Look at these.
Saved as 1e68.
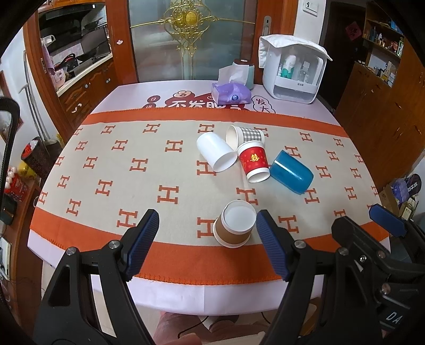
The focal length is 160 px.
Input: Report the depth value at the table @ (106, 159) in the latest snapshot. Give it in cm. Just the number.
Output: 42.3
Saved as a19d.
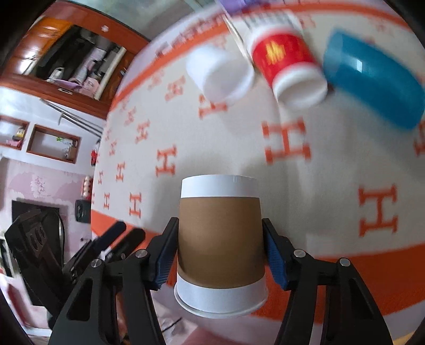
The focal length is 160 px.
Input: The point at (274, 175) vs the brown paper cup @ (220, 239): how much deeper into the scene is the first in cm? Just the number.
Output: 6.7
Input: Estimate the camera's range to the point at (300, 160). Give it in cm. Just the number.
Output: 14.2
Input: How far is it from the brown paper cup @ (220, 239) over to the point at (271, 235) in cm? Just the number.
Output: 3.4
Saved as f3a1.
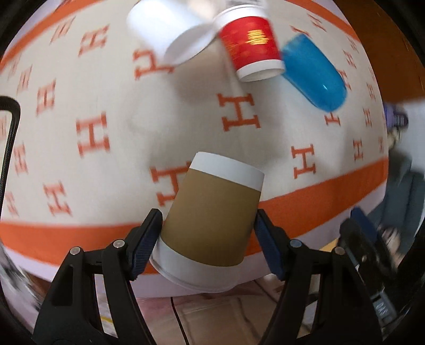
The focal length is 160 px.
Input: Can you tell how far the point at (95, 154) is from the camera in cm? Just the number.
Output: 15.8
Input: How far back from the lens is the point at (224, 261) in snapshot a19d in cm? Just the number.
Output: 8.4
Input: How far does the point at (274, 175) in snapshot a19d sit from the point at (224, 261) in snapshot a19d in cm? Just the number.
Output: 10.1
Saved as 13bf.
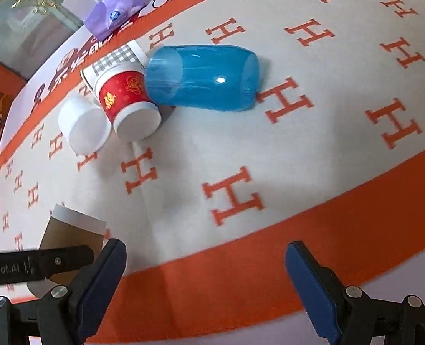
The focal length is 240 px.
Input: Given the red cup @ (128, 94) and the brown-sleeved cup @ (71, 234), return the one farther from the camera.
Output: red cup
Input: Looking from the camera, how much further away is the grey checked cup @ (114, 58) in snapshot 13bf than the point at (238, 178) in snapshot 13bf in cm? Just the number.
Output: 5.5
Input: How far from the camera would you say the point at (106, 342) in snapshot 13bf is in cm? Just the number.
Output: 21.8
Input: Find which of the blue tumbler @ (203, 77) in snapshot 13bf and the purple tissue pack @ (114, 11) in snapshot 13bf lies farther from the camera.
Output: purple tissue pack
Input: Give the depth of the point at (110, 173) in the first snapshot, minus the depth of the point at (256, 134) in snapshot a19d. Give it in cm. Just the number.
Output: 22.2
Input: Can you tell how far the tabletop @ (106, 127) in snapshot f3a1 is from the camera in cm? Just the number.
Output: 15.8
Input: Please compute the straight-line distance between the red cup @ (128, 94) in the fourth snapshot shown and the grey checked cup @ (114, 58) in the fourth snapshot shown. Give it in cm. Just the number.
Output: 9.0
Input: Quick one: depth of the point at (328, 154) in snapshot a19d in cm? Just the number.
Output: 12.7
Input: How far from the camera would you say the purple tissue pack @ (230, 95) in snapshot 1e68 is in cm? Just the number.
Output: 58.3
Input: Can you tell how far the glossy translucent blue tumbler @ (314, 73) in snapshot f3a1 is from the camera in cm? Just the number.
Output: 14.5
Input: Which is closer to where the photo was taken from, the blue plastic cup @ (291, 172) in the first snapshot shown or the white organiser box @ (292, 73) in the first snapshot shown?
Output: blue plastic cup
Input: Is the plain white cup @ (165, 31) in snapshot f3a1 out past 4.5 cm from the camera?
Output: Yes
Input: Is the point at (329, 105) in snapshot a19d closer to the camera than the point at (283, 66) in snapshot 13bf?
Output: Yes
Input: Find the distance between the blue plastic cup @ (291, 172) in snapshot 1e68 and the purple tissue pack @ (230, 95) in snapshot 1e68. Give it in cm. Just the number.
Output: 38.8
